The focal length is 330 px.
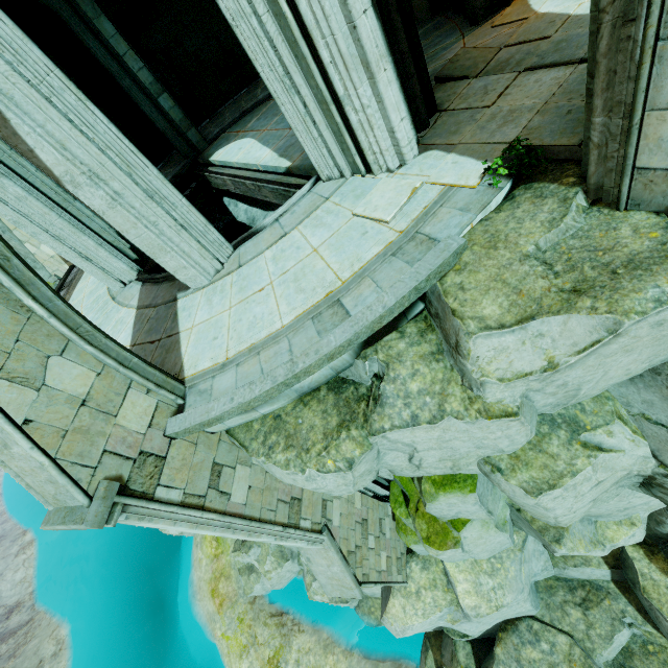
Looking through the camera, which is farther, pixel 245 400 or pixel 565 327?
pixel 245 400

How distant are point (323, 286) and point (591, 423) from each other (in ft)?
12.4

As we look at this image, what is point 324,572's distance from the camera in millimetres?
7562

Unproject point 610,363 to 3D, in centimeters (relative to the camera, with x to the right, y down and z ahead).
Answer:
(264, 28, 320)

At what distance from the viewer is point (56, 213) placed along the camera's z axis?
7027 millimetres

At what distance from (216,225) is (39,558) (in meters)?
34.0

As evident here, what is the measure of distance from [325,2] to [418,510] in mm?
9743

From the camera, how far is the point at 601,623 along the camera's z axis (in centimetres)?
874

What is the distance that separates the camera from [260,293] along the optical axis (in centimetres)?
530

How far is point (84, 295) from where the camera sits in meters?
9.78

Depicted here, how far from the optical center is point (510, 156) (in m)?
4.20

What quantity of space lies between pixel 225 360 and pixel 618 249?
4.63 m

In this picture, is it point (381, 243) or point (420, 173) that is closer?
point (381, 243)

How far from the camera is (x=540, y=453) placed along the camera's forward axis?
4.13 metres

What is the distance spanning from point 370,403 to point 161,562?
1225 inches

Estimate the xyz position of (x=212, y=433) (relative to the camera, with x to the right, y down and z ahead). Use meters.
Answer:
(-1.87, 1.53, 5.14)

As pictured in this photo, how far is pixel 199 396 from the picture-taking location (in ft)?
15.3

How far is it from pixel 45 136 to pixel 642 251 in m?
6.79

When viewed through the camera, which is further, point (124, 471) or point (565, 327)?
point (124, 471)

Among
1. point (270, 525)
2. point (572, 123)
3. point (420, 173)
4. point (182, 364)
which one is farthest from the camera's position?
point (270, 525)

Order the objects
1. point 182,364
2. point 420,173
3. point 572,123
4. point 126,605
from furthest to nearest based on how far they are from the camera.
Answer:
point 126,605 → point 182,364 → point 420,173 → point 572,123

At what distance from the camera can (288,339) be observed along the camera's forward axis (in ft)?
14.4

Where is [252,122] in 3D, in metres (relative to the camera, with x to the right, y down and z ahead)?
(-2.74, -7.08, 11.19)
